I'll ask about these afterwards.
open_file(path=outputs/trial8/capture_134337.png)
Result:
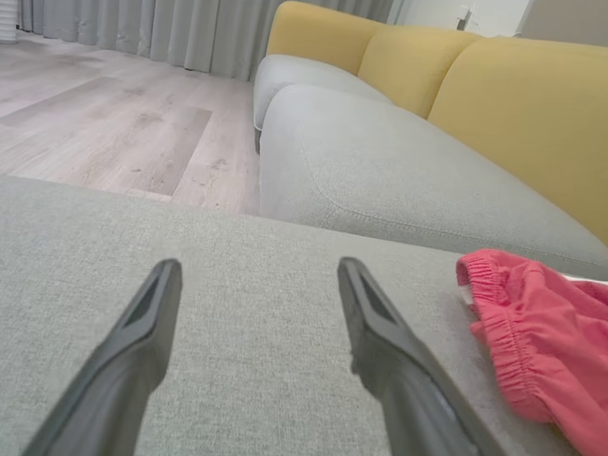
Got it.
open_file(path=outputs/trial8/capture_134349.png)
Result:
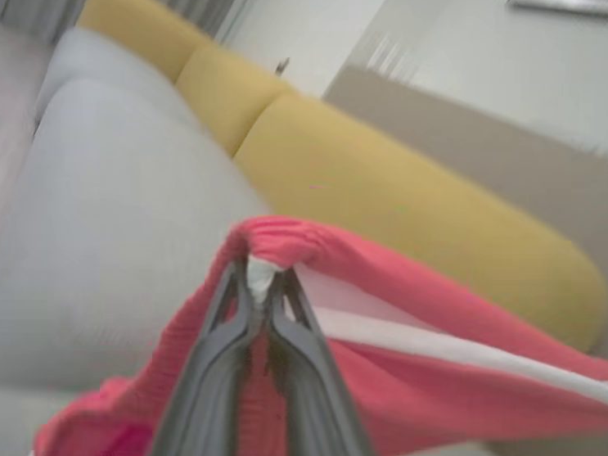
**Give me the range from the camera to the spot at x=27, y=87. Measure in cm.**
176 cm

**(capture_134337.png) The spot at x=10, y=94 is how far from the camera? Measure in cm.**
162 cm

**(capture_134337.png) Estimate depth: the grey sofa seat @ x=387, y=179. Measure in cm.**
67 cm

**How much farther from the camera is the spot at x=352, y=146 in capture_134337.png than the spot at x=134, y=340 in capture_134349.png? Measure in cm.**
41 cm

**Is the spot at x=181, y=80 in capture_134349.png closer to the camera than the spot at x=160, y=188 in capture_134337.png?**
no

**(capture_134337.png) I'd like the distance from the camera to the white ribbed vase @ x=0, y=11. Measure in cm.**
237 cm

